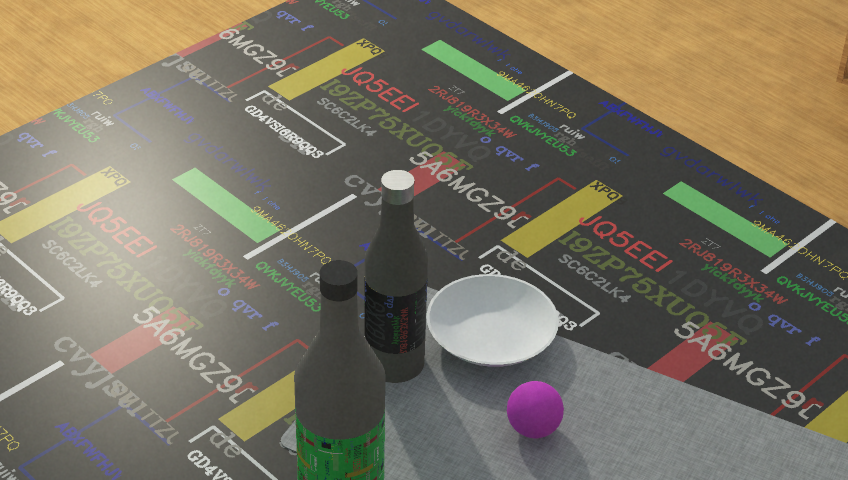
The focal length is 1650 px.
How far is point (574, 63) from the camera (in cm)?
321.7
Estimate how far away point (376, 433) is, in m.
1.39
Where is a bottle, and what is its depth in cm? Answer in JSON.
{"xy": [396, 283], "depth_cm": 154.3}
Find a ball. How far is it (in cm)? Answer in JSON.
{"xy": [535, 409], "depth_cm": 154.1}
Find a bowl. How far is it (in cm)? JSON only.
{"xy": [492, 320], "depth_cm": 169.5}
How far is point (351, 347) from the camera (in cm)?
133.3
